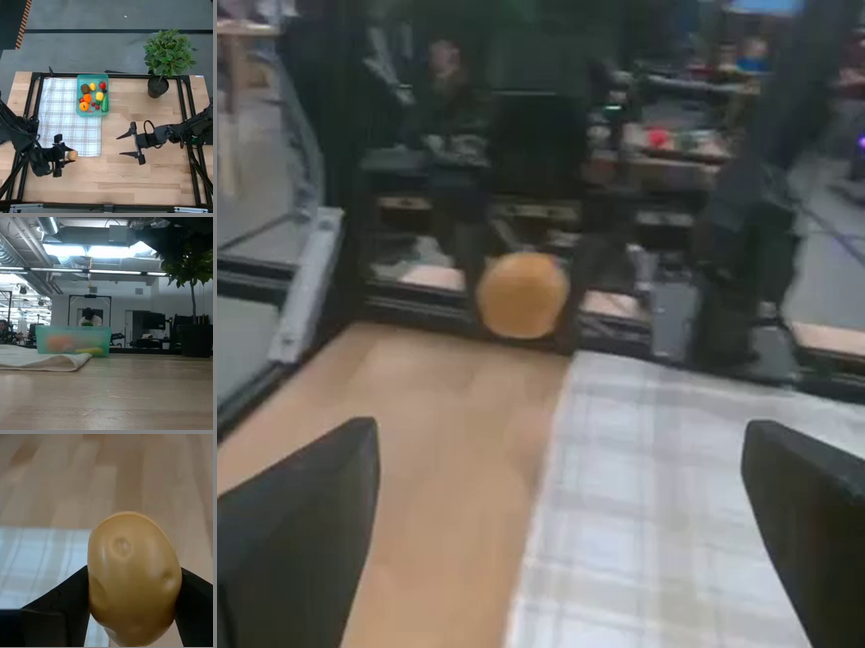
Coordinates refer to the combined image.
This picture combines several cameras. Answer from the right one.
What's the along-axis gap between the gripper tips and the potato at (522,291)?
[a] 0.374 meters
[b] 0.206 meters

[b] 0.206 meters

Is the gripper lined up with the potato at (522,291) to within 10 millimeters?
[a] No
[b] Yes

[a] No

